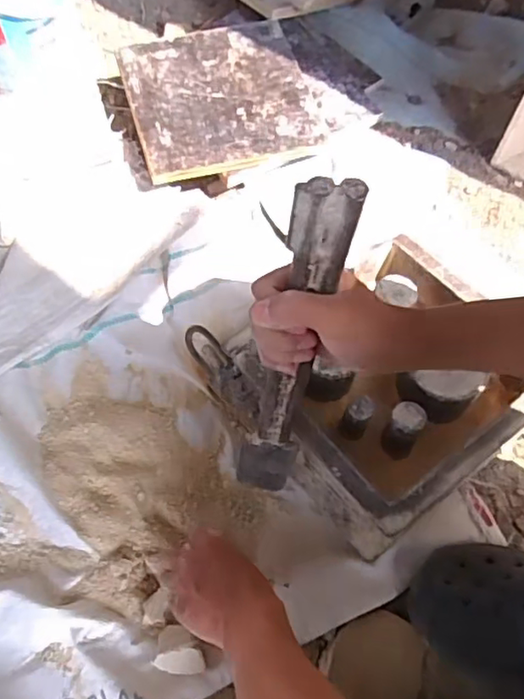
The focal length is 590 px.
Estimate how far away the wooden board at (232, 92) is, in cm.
83.5
